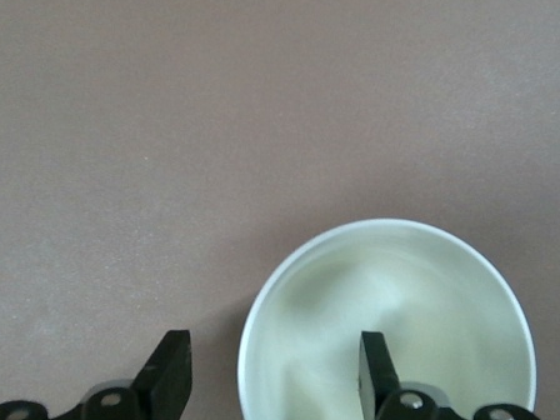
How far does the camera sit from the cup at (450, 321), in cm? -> About 17.9 cm from the camera.
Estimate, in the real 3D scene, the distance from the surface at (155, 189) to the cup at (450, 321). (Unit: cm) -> Roughly 13.2 cm in a straight line.
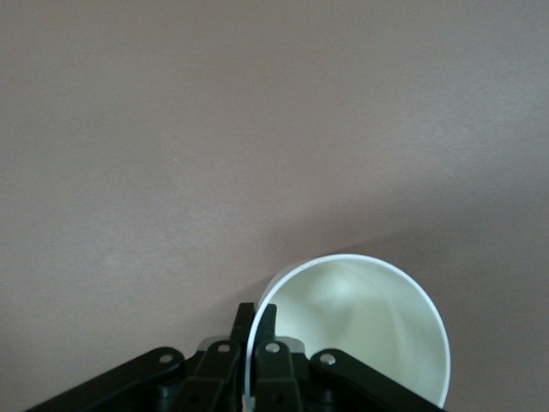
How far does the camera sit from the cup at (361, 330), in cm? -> About 19.1 cm from the camera.
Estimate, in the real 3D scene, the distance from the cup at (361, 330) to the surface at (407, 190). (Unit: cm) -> Roughly 9.7 cm in a straight line.
